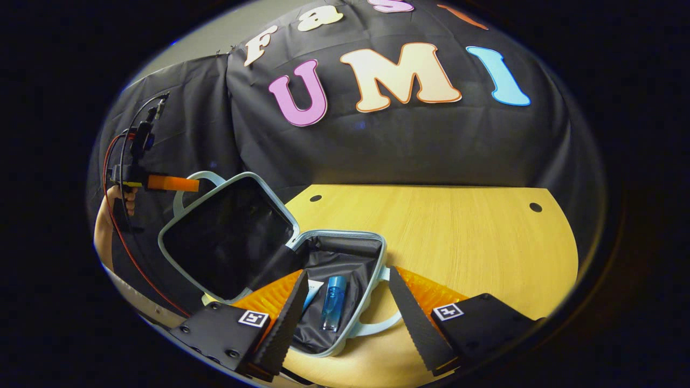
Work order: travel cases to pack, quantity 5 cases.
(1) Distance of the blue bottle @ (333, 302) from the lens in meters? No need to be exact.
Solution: 0.28
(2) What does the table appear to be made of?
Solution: The table appears to be made of light-coloured wood.
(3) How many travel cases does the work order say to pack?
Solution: The work order says to pack 5 cases.
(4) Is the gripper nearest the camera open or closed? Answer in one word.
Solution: Open
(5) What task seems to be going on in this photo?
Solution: Packing or unpacking a small case
